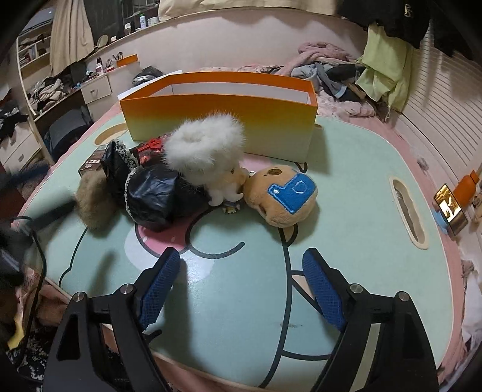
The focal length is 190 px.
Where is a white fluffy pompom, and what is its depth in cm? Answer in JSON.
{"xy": [205, 148], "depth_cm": 10.8}
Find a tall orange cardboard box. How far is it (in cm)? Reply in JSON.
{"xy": [276, 118], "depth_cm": 15.4}
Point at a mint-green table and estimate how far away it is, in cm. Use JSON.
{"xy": [355, 193], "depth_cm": 16.3}
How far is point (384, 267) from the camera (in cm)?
11.0
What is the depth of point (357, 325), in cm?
4.9
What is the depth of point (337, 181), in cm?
17.4
